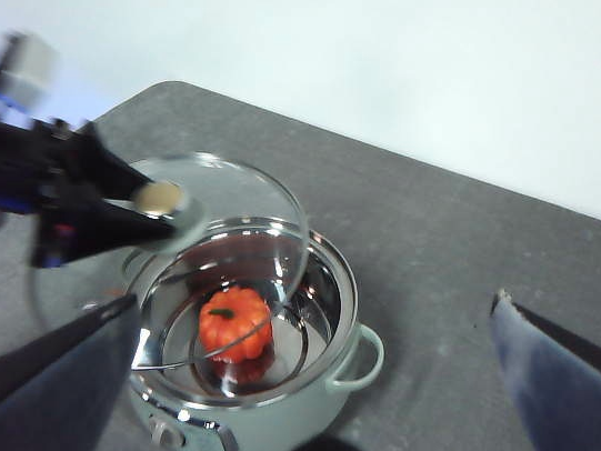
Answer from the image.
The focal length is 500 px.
pixel column 350, row 119-pixel column 16, row 233 closer to camera	Pixel column 16, row 233.
pixel column 520, row 409 depth	115 mm.
sensor-to-pixel column 29, row 69 distance	364 mm.
farther item, pixel column 192, row 19 vs pixel column 391, row 83	Pixel column 192, row 19.
pixel column 350, row 119 to pixel column 29, row 69 straight line	639 mm.
